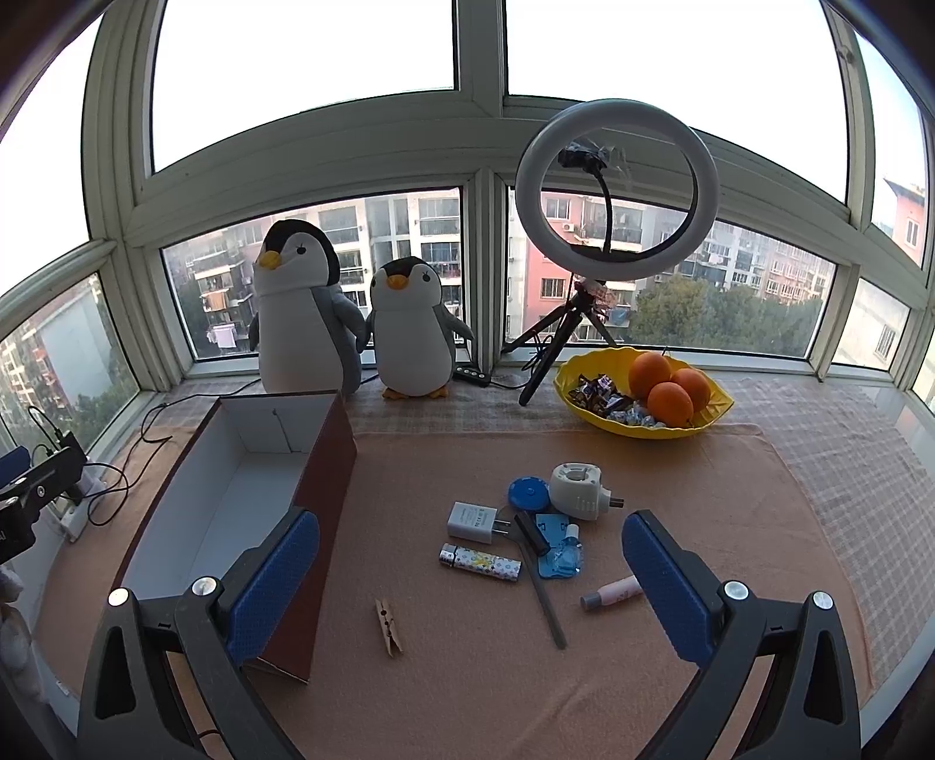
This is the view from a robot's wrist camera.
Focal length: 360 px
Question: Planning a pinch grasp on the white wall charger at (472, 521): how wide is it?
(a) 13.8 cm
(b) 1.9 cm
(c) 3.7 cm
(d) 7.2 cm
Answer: (c) 3.7 cm

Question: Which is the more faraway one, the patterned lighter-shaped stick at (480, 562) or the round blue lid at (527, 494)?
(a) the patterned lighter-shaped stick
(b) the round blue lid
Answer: (b) the round blue lid

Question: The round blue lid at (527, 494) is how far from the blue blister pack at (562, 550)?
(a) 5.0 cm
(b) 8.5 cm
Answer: (b) 8.5 cm

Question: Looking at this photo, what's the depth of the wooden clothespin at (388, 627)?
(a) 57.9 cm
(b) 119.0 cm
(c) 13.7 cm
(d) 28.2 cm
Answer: (d) 28.2 cm

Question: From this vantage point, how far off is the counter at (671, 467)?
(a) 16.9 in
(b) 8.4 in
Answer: (a) 16.9 in

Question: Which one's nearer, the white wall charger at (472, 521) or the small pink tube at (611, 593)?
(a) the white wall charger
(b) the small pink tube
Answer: (b) the small pink tube

